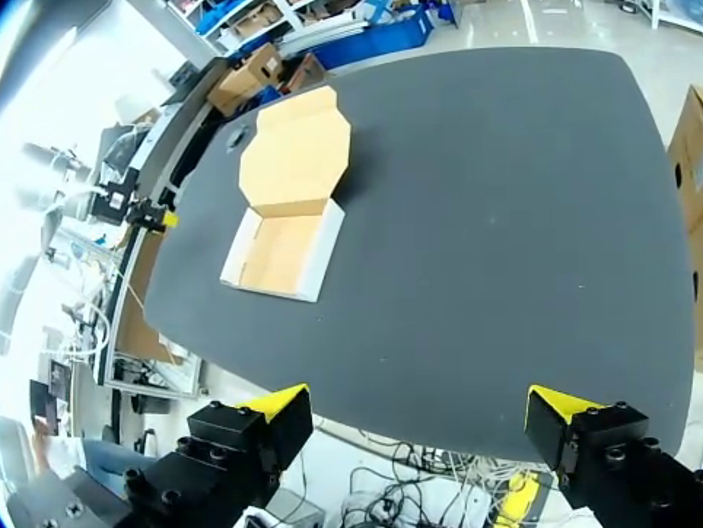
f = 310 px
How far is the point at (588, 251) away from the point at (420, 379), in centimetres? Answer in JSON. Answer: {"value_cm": 23.8}
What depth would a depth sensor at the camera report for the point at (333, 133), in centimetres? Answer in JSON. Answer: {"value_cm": 42.1}
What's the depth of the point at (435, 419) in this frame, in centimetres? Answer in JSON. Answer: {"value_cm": 28.7}
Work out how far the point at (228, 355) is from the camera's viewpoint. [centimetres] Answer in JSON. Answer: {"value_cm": 49.2}
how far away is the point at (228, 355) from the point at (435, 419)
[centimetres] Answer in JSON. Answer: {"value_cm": 36.7}
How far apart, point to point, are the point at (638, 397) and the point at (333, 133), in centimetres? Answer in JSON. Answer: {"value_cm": 50.5}
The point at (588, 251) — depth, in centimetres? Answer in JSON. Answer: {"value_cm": 26.3}
